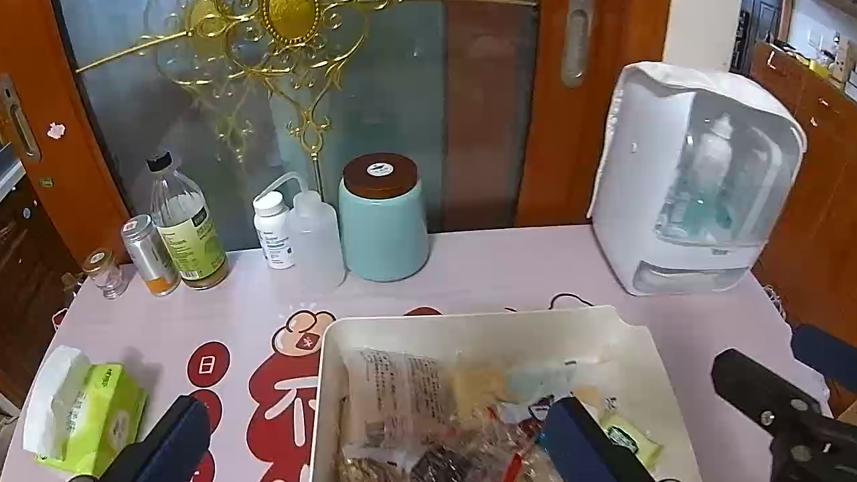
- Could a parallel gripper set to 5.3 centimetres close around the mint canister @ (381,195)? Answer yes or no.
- no
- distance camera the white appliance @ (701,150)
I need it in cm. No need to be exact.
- 34 centimetres
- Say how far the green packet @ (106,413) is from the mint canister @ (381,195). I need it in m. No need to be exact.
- 0.38 metres
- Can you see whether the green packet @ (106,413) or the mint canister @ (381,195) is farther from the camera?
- the mint canister
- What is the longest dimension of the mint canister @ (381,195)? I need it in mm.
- 159 millimetres
